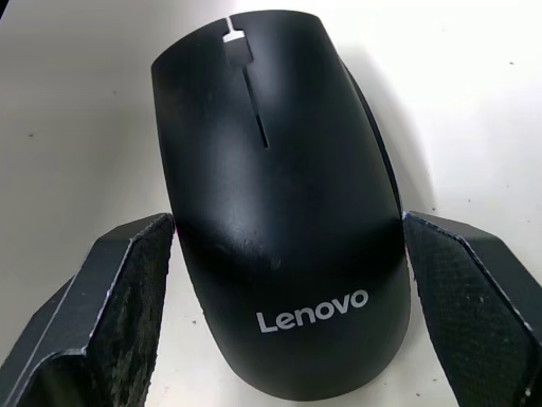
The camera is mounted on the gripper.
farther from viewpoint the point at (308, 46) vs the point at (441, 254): the point at (308, 46)
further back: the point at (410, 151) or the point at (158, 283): the point at (410, 151)
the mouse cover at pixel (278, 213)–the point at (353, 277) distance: 22 mm
